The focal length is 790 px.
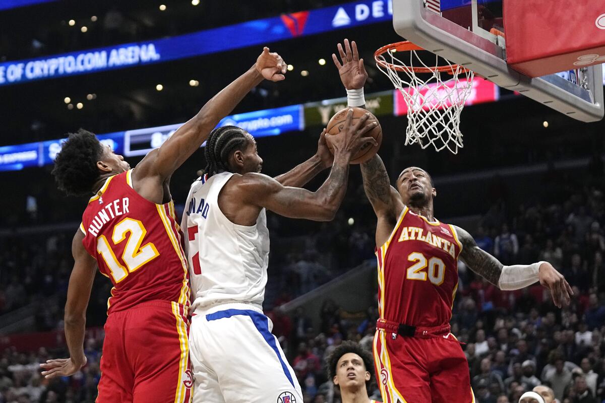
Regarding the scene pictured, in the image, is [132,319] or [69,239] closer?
[132,319]

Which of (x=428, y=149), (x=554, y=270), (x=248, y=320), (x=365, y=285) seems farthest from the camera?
(x=428, y=149)

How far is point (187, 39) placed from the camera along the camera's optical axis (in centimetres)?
1983

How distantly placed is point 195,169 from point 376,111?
7979 mm

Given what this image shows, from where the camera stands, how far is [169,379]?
3.49 m

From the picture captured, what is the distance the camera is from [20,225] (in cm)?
2288

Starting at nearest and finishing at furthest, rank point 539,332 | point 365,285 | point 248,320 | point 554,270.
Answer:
1. point 248,320
2. point 554,270
3. point 539,332
4. point 365,285

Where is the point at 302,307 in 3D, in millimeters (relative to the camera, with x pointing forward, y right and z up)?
(15430, 5, -2073)

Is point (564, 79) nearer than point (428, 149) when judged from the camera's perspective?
Yes

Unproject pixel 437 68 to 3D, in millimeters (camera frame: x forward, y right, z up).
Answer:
(5730, 983, 972)

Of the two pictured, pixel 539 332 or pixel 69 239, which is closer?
pixel 539 332

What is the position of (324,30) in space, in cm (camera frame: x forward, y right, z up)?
(1795, 51, 390)

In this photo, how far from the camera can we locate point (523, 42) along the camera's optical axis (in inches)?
185

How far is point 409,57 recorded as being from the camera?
6539 millimetres

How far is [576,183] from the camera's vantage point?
53.1 ft

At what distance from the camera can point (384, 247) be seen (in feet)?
17.1

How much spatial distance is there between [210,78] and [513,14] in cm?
1748

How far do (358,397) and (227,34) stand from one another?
1504 cm

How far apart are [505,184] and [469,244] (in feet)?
42.0

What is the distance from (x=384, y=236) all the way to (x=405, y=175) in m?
0.53

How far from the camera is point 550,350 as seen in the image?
9922 mm

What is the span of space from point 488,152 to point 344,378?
14.6 metres

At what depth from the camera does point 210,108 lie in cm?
364
